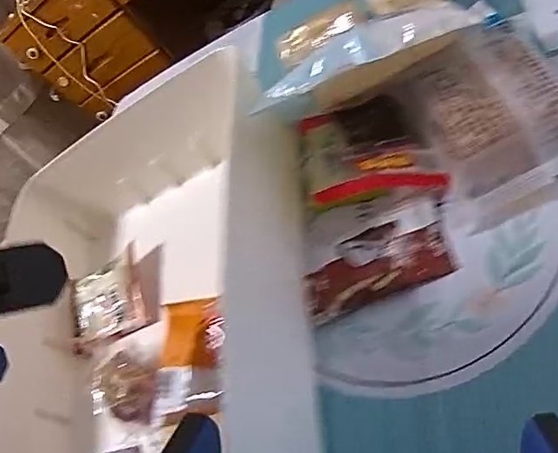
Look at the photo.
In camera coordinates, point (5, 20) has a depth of 53 inches.
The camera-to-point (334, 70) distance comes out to 10 inches.
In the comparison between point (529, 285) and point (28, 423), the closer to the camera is point (529, 285).
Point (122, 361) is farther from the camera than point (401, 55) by 3 inches.
